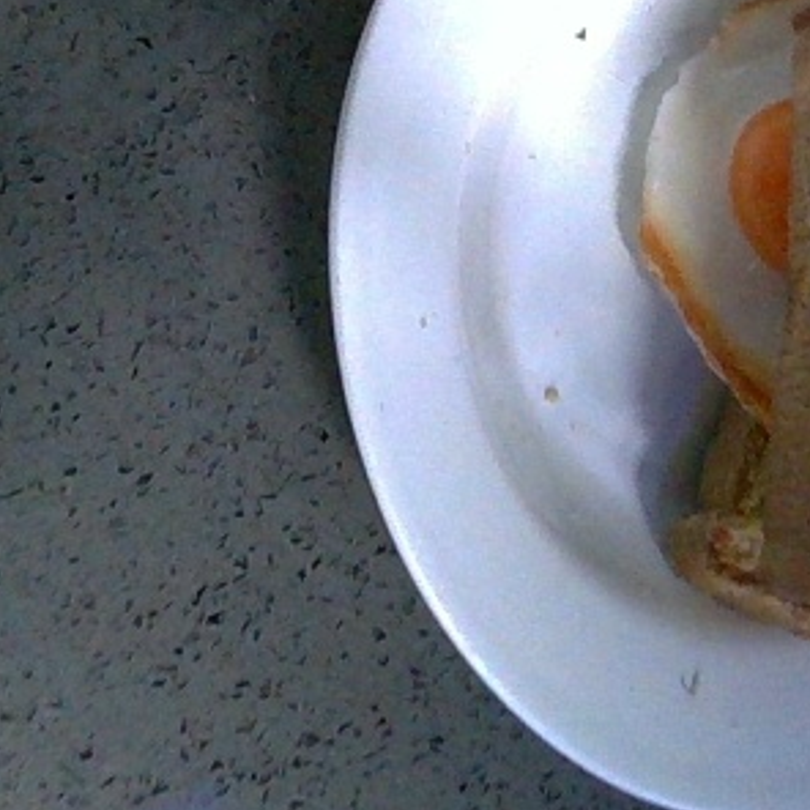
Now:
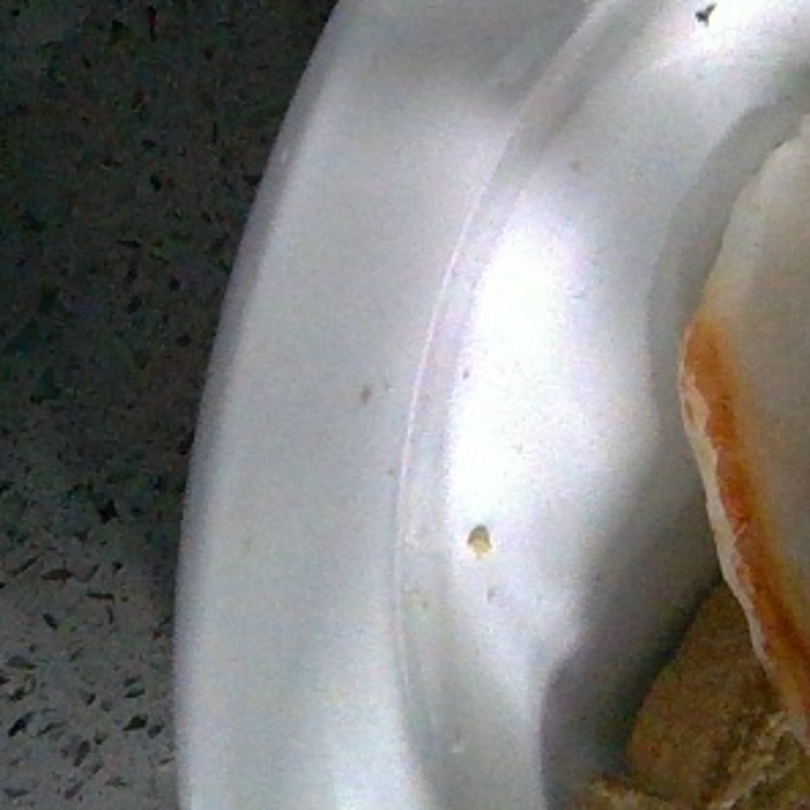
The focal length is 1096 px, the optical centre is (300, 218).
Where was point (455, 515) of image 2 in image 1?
[529, 384]
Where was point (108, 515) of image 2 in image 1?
[328, 435]
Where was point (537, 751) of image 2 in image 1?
[640, 512]
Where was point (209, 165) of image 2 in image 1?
[316, 235]
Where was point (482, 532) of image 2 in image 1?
[552, 389]
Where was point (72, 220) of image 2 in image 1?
[256, 287]
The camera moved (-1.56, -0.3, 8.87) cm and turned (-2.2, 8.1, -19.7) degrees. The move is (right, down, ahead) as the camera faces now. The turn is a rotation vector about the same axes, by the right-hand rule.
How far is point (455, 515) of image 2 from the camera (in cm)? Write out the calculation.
Match in image 1: (529, 384)
Lens distortion: small
With the camera's turn undone = (529, 384) rotated by (2.2, -8.1, 19.7) degrees = (313, 380)
Parallax in x = 313 − 455 = -142 px
Pixels from centre = 313 − 300 = 13 px
Depth = (focal length × move right − pixels from centre × move ahead) / parallax = (1096 × (-1.56) − 13 × 8.87) / (-142) = (-1709.76 − 115.31) / (-142) = -1825.07 / (-142) = 12.9 cm
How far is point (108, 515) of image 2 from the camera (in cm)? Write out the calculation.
Match in image 1: (328, 435)
Lens distortion: small
With the camera's turn undone = (328, 435) rotated by (2.2, -8.1, 19.7) degrees = (108, 365)
Parallax in y = 365 − 515 = -150 px
Pixels from centre = 365 − 218 = 147 px
Depth = (focal length × move down − pixels from centre × move ahead) / parallax = (1096 × (-0.3) − 147 × 8.87) / (-150) = (-328.8 − 1303.89) / (-150) = -1632.69 / (-150) = 10.9 cm
